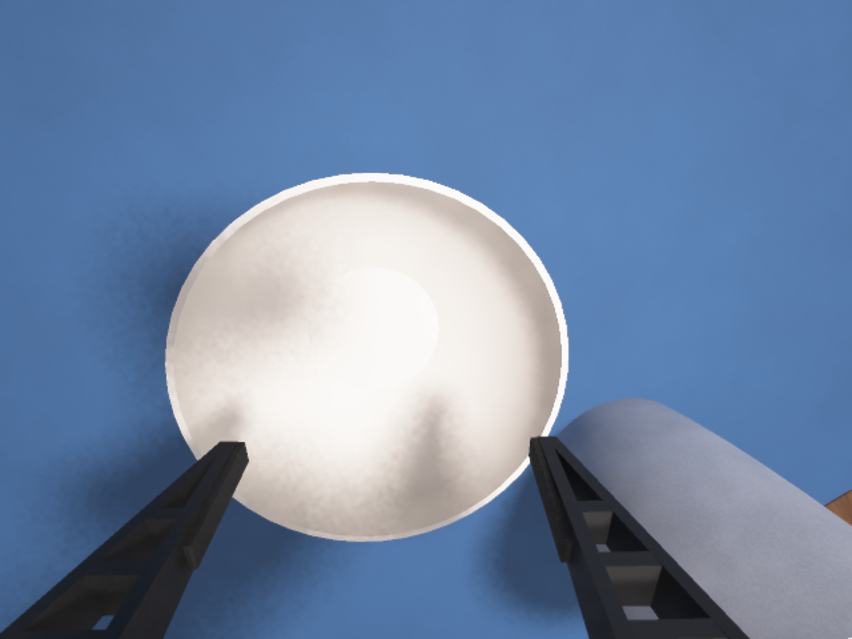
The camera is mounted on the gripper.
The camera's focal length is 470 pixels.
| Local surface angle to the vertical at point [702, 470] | 2 degrees |
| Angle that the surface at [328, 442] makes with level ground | 46 degrees |
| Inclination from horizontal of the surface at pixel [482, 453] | 65 degrees |
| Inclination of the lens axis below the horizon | 71 degrees |
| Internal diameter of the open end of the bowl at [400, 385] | 13 cm |
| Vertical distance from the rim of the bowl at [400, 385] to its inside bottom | 5 cm |
